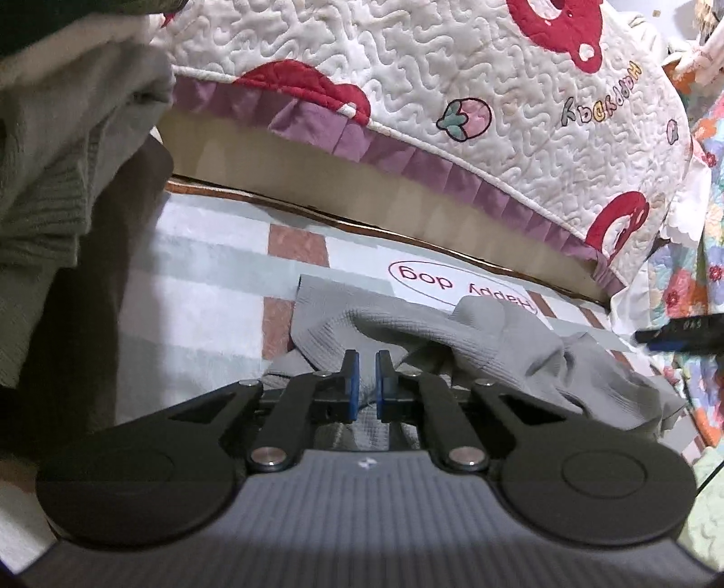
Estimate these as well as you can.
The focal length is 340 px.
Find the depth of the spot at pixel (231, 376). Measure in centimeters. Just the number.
23

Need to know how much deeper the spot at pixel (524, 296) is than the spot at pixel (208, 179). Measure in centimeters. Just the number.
12

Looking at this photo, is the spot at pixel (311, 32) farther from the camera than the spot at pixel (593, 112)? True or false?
false

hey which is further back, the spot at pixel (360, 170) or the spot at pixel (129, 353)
spot at pixel (360, 170)

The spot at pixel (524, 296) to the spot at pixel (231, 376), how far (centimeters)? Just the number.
46

